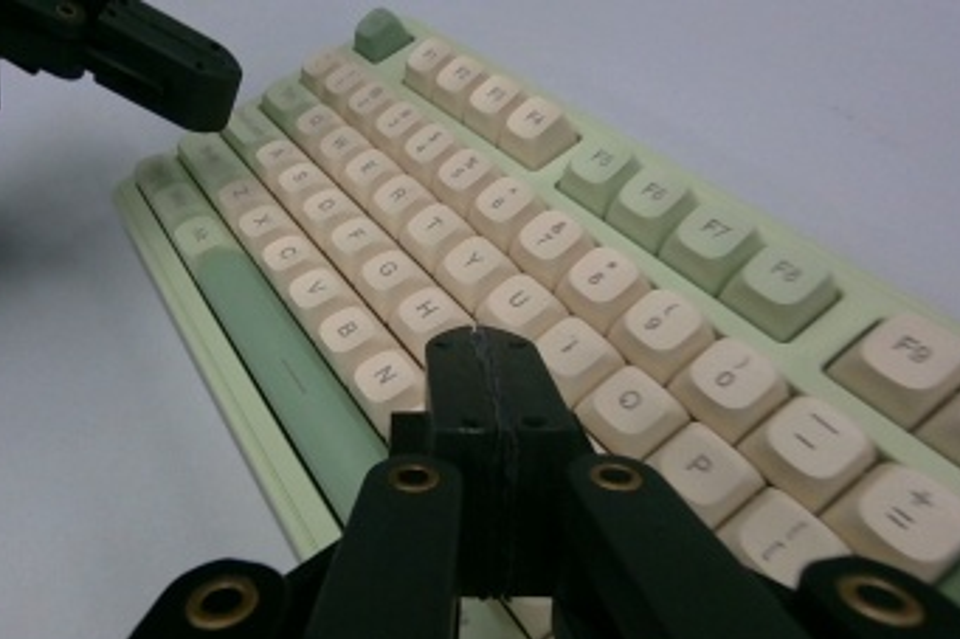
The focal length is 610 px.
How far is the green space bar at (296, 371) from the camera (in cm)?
15.5
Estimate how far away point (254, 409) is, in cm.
15.7
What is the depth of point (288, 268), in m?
0.18
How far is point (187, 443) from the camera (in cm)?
18.3
